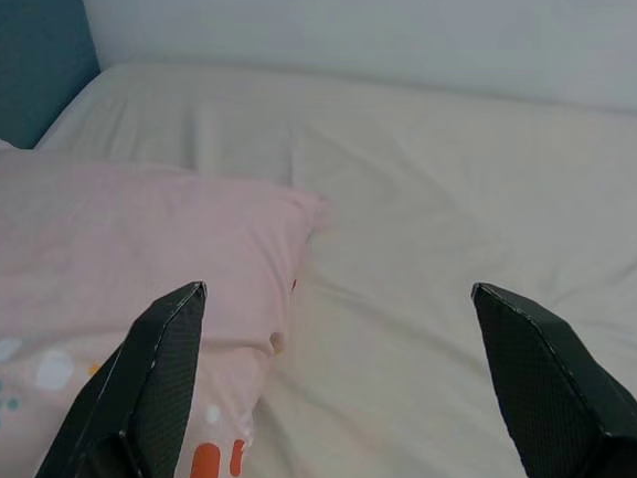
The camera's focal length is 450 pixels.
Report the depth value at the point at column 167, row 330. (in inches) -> 3.3 in, roughly.
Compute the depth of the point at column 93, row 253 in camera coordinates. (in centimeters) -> It's 33.0 cm away.
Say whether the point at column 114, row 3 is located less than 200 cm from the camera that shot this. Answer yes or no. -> Yes.
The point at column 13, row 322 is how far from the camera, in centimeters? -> That's 27.8 cm.
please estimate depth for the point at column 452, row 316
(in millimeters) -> The depth is 465 mm.
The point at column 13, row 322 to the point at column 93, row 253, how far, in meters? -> Just about 0.071 m.
